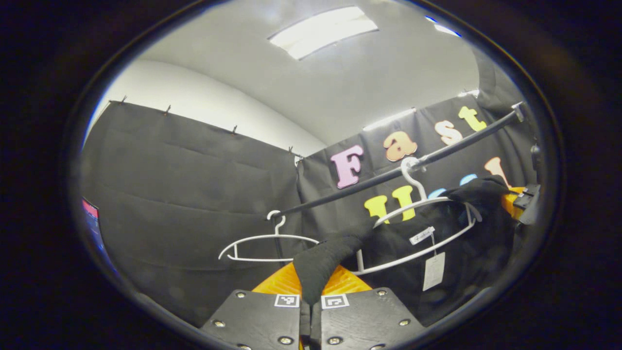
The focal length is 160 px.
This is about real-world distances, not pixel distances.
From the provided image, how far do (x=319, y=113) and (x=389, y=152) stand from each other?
1791 millimetres

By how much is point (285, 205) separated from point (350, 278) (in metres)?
1.126

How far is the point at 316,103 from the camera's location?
224.5 cm

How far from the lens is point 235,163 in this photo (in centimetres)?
104.6

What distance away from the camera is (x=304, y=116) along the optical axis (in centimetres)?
251.0

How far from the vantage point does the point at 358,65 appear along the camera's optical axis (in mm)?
1564

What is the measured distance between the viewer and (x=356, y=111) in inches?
94.88

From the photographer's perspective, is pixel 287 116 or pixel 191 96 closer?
pixel 191 96

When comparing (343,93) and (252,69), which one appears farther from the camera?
(343,93)

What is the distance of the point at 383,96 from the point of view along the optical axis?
2.074 meters

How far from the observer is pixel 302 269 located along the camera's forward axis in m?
0.103

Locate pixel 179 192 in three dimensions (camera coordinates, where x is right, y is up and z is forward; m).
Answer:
(-0.719, -0.097, 0.627)

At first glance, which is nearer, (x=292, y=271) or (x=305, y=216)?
(x=292, y=271)

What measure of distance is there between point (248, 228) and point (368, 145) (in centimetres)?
113.0

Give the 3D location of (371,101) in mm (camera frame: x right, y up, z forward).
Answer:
(1032, 1443, 2190)

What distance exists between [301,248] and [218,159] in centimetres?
93.2

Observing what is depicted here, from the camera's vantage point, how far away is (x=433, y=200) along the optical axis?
21.9cm

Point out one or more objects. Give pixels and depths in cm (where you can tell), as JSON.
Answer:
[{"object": "white hanger", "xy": [425, 200]}, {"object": "black knit garment", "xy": [464, 264]}, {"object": "black rail", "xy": [388, 176], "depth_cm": 28.9}]
